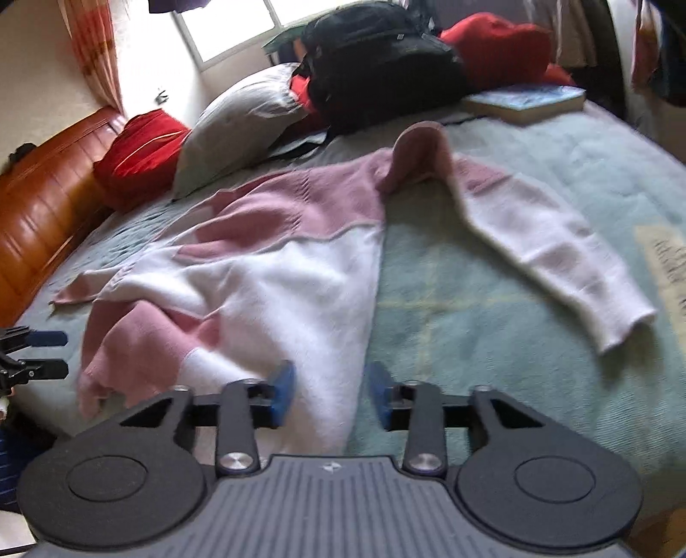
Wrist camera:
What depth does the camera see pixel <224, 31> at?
74.5in
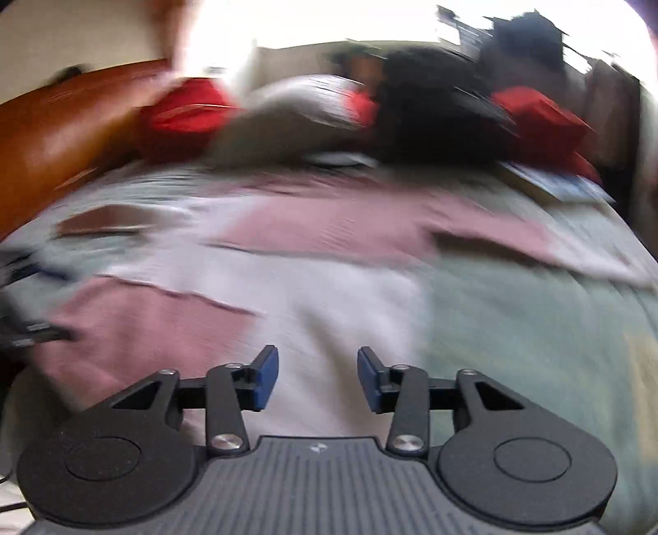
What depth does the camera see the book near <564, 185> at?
12.8in
